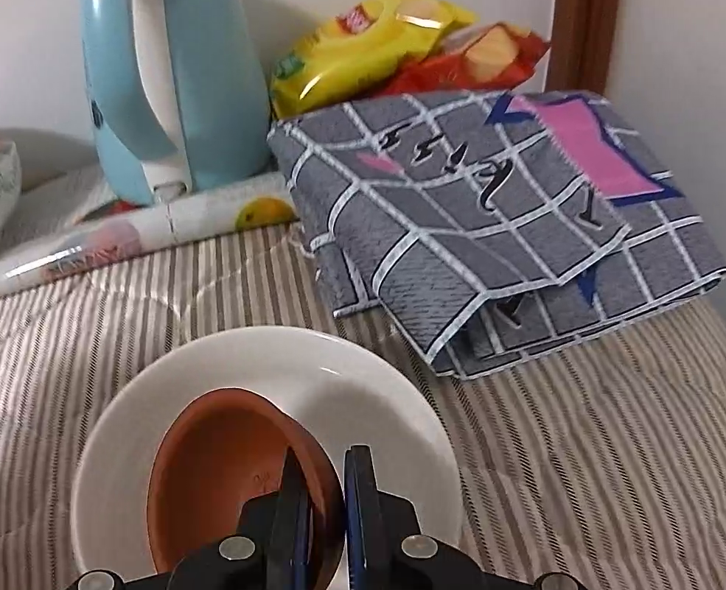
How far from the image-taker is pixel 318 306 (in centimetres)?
25.1

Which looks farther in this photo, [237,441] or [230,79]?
[230,79]

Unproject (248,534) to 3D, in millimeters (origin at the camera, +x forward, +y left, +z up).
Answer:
(77, 22, -46)

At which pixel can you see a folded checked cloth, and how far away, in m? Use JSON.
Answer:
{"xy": [489, 218], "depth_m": 0.245}

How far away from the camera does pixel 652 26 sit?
13.42 inches

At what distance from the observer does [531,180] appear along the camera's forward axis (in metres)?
0.265

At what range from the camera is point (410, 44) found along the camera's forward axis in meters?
0.320

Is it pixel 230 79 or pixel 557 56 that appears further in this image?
pixel 557 56

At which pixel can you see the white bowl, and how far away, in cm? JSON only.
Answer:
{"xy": [385, 402], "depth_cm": 15.0}

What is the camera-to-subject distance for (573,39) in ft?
1.403

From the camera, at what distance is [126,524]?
12.0 centimetres

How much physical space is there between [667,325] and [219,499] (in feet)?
0.899

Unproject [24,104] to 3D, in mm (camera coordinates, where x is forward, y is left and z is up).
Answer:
(337, 334, 207)

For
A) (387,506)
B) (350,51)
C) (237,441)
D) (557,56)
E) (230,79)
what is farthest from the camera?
(557,56)

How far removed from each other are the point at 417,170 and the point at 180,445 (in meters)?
0.201

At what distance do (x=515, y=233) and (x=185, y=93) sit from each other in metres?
0.224

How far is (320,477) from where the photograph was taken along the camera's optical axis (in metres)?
0.095

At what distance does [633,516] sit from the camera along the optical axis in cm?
16.3

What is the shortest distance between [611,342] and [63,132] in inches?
20.09

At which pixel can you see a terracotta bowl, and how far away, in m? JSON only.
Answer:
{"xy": [231, 476], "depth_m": 0.114}
